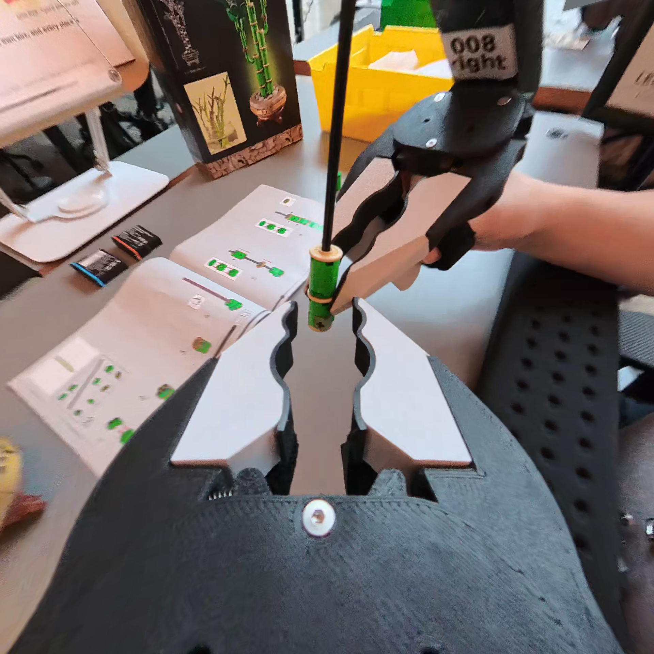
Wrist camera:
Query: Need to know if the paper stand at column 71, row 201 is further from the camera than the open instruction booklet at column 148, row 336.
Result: yes
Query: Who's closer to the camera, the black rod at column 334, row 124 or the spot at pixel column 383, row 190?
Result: the black rod at column 334, row 124
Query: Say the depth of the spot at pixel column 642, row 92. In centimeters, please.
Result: 39.8cm
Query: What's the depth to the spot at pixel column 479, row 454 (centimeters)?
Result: 6.4cm
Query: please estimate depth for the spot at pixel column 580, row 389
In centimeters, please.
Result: 21.4cm
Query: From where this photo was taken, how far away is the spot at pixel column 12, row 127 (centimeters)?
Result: 27.7cm
